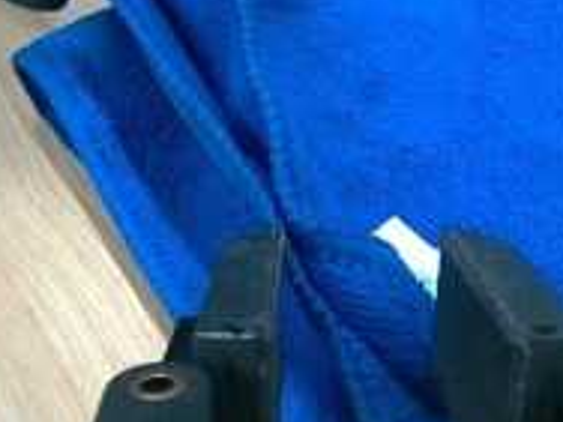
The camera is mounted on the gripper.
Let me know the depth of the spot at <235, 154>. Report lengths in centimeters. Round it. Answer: 12
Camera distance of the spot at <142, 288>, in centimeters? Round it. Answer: 16
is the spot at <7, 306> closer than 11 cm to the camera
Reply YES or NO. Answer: NO
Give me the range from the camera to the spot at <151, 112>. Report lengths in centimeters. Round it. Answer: 17
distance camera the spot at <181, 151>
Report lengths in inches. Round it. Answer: 6
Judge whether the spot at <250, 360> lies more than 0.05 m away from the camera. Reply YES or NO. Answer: YES
